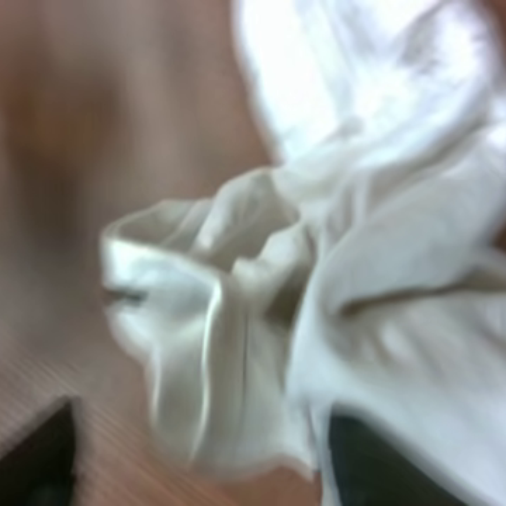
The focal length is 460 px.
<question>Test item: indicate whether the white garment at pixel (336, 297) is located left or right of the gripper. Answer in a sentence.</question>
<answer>Relative to the end effector, the white garment at pixel (336, 297) falls on the right.</answer>
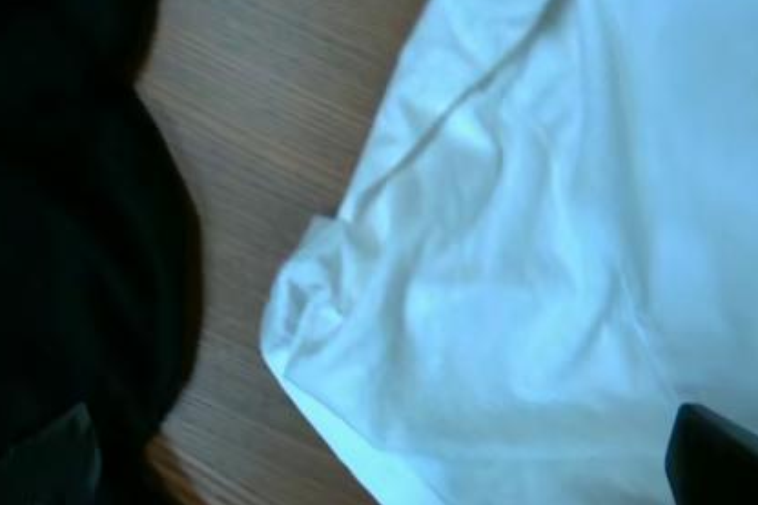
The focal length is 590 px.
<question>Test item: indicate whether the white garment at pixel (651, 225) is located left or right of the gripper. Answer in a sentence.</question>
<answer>Relative to the end effector, the white garment at pixel (651, 225) falls on the right.</answer>
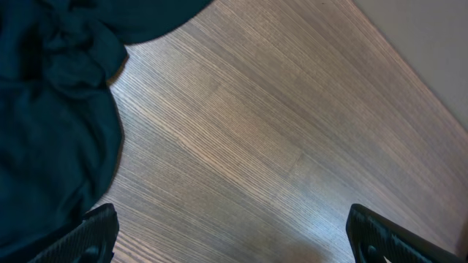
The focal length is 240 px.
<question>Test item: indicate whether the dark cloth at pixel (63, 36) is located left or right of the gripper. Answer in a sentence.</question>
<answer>Relative to the end effector, the dark cloth at pixel (63, 36) falls on the left.</answer>
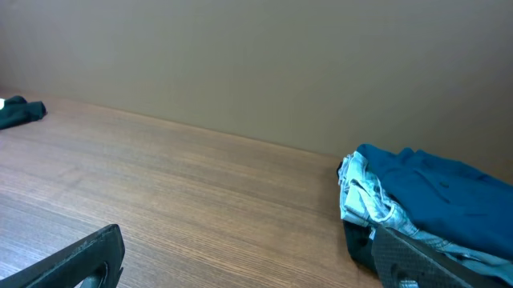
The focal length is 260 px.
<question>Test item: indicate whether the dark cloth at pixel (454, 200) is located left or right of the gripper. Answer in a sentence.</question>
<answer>Relative to the end effector, the dark cloth at pixel (454, 200) falls on the right.</answer>
